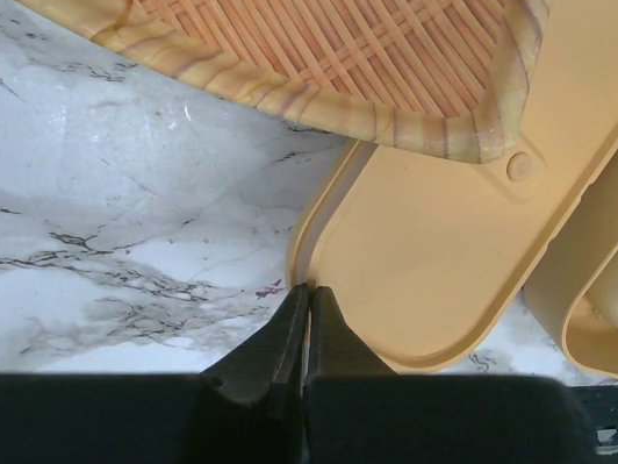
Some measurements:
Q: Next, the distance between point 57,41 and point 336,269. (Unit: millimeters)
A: roughly 126 millimeters
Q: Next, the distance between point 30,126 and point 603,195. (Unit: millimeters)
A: roughly 234 millimeters
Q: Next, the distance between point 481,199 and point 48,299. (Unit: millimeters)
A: roughly 194 millimeters
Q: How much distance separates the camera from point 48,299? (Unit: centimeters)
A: roughly 21.2 centimeters
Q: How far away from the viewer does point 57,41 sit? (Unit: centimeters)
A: roughly 16.3 centimeters
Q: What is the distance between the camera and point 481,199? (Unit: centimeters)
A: roughly 16.9 centimeters
